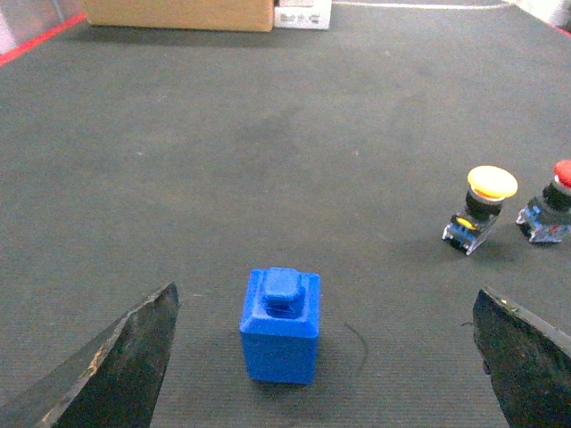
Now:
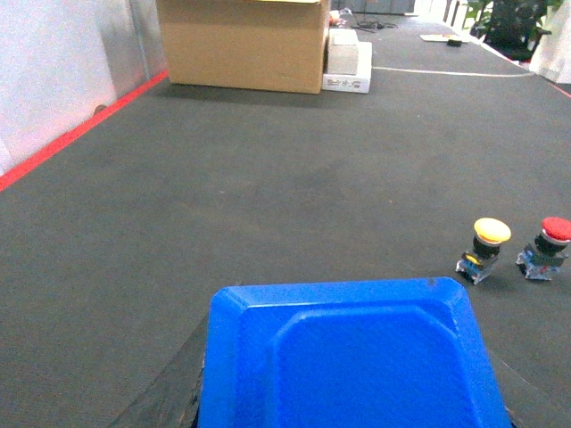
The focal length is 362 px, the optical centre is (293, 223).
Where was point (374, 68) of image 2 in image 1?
[334, 3]
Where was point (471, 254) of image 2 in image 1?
[463, 216]
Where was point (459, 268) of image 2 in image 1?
[446, 235]
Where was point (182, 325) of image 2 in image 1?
[60, 347]
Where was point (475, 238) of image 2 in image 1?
[470, 195]
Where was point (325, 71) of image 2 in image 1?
[276, 3]
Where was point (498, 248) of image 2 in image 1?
[499, 206]
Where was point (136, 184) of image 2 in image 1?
[25, 148]
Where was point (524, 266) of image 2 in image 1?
[527, 226]
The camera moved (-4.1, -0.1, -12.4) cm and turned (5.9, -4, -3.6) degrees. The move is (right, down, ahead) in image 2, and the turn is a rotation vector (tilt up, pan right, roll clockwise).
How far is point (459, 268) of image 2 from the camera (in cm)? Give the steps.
Match in image 1: (446, 235)
Lens distortion: small
Without the rotation = (446, 235) rotated by (-5.9, 4, 3.6) degrees = (476, 284)
Disparity in x = 476 - 459 = 17 px
Pixels from centre = 476 - 293 = 183 px
Depth = (focal length · move right - pixels from centre · move ahead) / disparity = (362 · (-4.1) - 183 · (-12.4)) / 17 = (-1484.2 - (-2269.2)) / 17 = 785 / 17 = 46.2 cm
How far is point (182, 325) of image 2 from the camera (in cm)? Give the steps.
Match in image 1: (60, 347)
Lens distortion: small
Without the rotation = (60, 347) rotated by (-5.9, 4, 3.6) degrees = (78, 370)
Disparity in x = 78 - 182 = -104 px
Pixels from centre = 78 - 293 = -215 px
Depth = (focal length · move right - pixels from centre · move ahead) / disparity = (362 · (-4.1) - (-215) · (-12.4)) / (-104) = (-1484.2 - 2666) / (-104) = -4150.2 / (-104) = 39.9 cm
